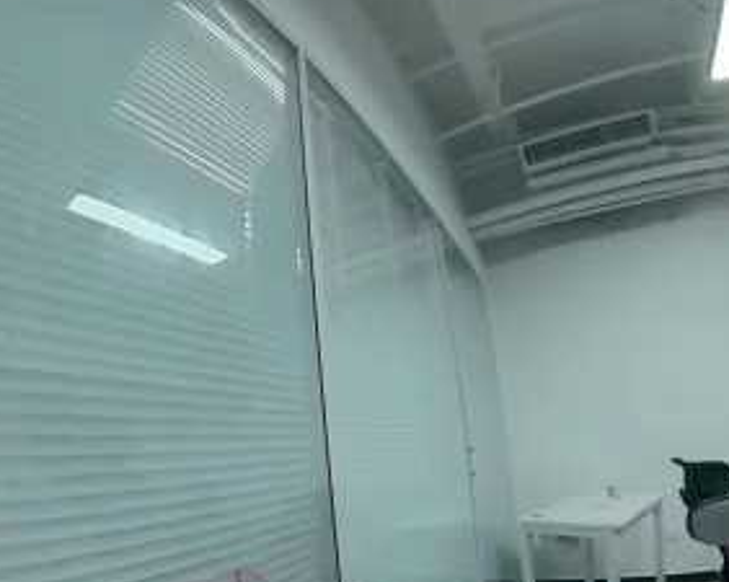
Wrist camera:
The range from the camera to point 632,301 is 268cm.
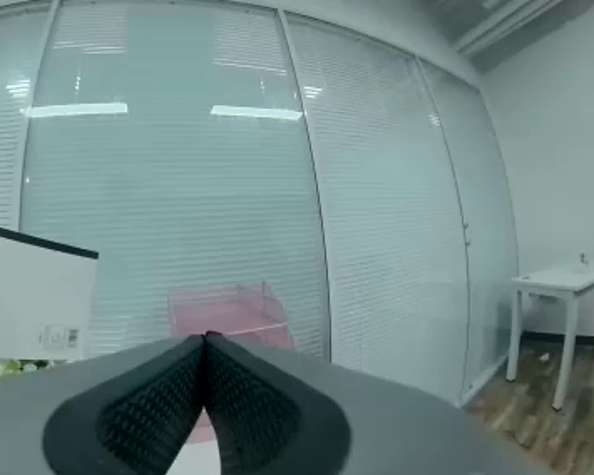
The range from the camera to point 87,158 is 59cm.
